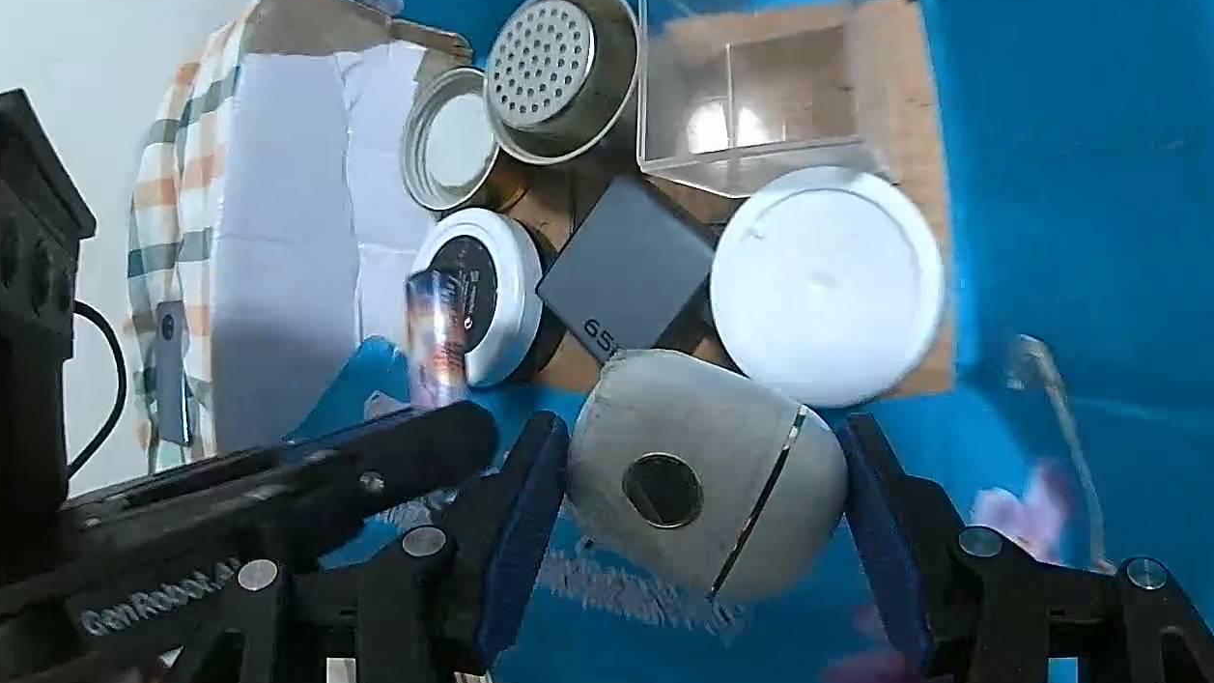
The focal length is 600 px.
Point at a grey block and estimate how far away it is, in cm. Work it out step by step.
Location: (628, 283)
Opposite edges: (581, 342), (679, 210)
Span in the image = sqrt((679 - 581)^2 + (342 - 210)^2) = 164 px
True span: about 5.6 cm
Depth = focal length * true span / span in the image = 600 * 5.6 / 164 = 20.5 cm
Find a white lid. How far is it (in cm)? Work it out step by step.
Location: (826, 283)
Opposite edges: (723, 234), (937, 336)
Span in the image = sqrt((937 - 723)^2 + (336 - 234)^2) = 237 px
True span: about 6.6 cm
Depth = focal length * true span / span in the image = 600 * 6.6 / 237 = 16.7 cm
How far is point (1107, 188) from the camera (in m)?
0.105
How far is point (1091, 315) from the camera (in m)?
0.112
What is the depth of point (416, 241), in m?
0.268
